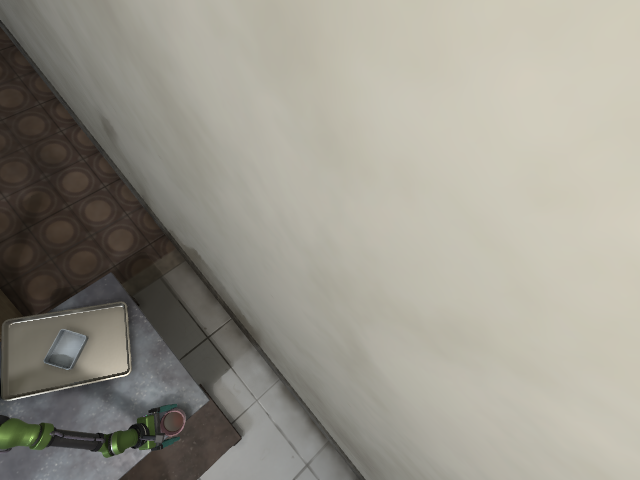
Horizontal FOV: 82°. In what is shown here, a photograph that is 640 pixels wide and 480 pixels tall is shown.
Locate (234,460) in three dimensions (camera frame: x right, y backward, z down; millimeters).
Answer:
(-406, -1759, 1046)

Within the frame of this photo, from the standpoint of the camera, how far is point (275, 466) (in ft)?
5.891

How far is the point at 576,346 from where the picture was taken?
0.284 metres

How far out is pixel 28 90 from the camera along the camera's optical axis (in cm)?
204.1

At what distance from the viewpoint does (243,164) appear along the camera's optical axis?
58.1 centimetres

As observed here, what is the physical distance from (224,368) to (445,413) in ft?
5.002

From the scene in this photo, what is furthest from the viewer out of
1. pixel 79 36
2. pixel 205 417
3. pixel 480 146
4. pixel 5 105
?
pixel 5 105

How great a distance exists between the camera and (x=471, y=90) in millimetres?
227

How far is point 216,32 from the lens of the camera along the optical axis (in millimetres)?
411

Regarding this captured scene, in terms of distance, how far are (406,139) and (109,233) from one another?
6.573 feet

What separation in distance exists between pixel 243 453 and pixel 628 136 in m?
1.993

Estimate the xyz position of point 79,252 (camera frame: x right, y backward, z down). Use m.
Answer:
(-1.207, -1.859, 0.063)

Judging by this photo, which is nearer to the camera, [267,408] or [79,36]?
[79,36]

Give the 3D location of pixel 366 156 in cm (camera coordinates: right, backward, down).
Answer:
(4.3, -34.1, -7.7)

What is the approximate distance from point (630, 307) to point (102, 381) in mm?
1520

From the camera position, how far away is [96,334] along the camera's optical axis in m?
1.351

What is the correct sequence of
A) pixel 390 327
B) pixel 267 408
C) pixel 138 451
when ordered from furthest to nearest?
pixel 267 408 > pixel 138 451 > pixel 390 327

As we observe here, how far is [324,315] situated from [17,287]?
69.26 inches

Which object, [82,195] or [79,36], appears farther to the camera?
[82,195]

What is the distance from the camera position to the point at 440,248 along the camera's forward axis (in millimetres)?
338

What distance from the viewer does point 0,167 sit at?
188.4 centimetres

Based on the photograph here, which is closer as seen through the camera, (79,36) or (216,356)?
(79,36)

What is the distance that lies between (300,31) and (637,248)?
283 mm
